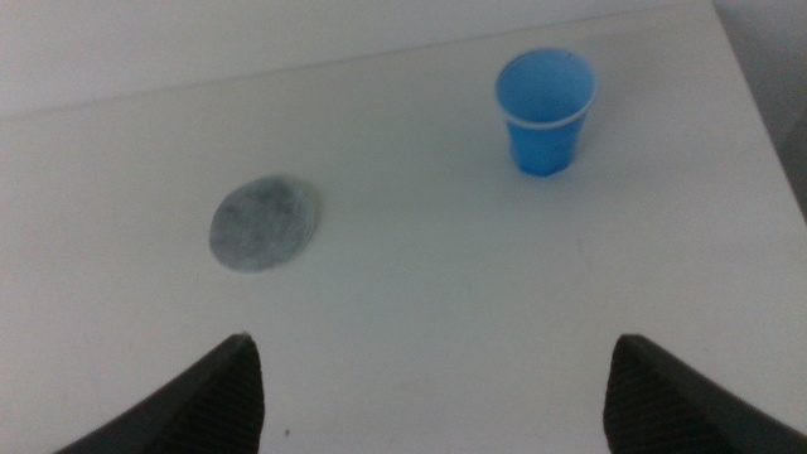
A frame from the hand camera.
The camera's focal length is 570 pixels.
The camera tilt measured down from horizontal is 56°.
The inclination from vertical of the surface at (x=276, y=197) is 88°.
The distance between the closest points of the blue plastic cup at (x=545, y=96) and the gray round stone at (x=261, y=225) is 16 centimeters.
